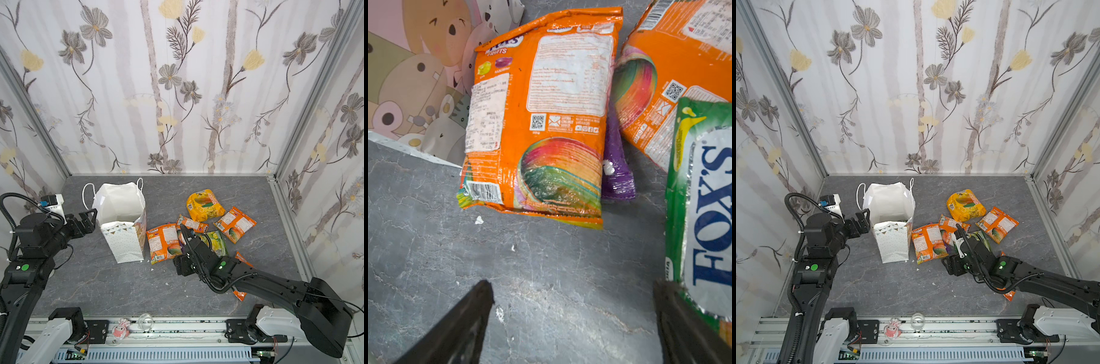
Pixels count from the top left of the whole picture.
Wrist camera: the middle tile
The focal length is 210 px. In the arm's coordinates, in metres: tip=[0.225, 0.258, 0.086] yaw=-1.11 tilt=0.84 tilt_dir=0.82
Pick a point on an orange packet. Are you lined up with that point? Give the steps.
Orange packet: pixel (538, 126)
Spot straight below the gripper: (603, 271)
Error right in the image ≈ -0.030 m
Error up in the image ≈ 0.097 m
Image right, in the arm's axes = (cos(yaw), sin(yaw)) = (cos(-1.11), sin(-1.11)) = (0.445, -0.896)
Image up, in the arm's axes = (-sin(yaw), cos(yaw)) = (0.896, 0.445)
Move = error right × image right + error up × image up = -0.030 × (0.445, -0.896) + 0.097 × (0.896, 0.445) = (0.074, 0.070) m
Goal = tip + move = (0.225, 0.258) + (0.074, 0.070) = (0.299, 0.328) m
Distance to move = √(0.074² + 0.070²) = 0.102 m
Lined up (within 0.02 m)? 0.102 ≥ 0.02, so no
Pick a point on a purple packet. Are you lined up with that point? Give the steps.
Purple packet: pixel (616, 176)
Spot straight below the gripper: (603, 271)
Error right in the image ≈ 0.019 m
Error up in the image ≈ 0.064 m
Image right, in the arm's axes = (cos(yaw), sin(yaw)) = (cos(-1.11), sin(-1.11)) = (0.445, -0.896)
Image up, in the arm's axes = (-sin(yaw), cos(yaw)) = (0.896, 0.445)
Move = error right × image right + error up × image up = 0.019 × (0.445, -0.896) + 0.064 × (0.896, 0.445) = (0.066, 0.011) m
Goal = tip + move = (0.225, 0.258) + (0.066, 0.011) = (0.291, 0.269) m
Distance to move = √(0.066² + 0.011²) = 0.067 m
Lined up (within 0.02 m)? 0.067 ≥ 0.02, so no
